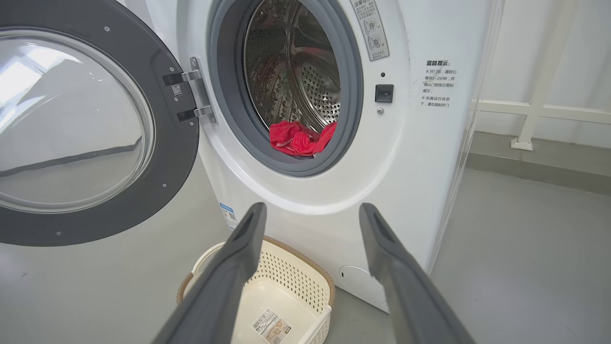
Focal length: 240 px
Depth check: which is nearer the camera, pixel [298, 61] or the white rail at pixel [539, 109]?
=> Pixel [298, 61] is nearer the lens.
